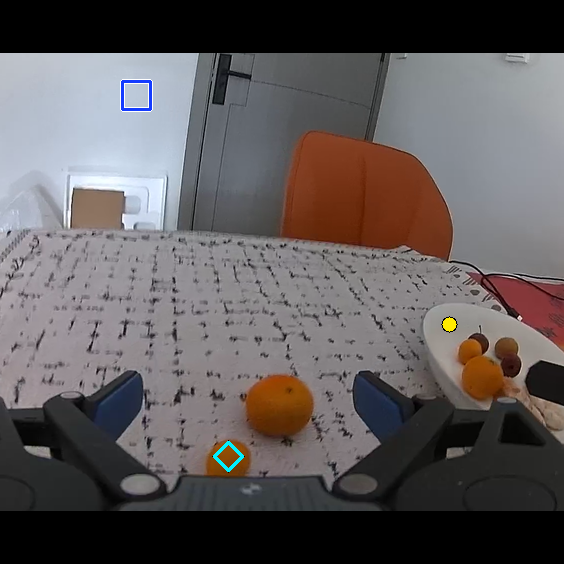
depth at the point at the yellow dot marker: 346 mm
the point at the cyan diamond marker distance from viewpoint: 179 mm
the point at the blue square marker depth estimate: 1359 mm
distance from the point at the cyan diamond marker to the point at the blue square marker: 1591 mm
